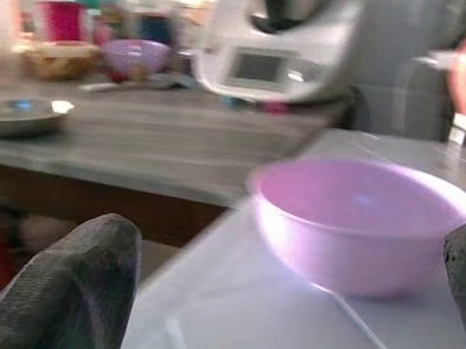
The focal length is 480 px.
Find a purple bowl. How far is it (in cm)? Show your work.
Pixel: (122, 55)
Edges: (106, 58), (167, 58)
Apparent size = 167 - 106 = 61 px
Actual size: about 13.2 cm
Depth = focal length * actual size / apparent size = 480 * 13.2 / 61 = 103.9 cm
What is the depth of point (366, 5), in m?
0.834
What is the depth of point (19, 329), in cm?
6.1
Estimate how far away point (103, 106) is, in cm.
82.5
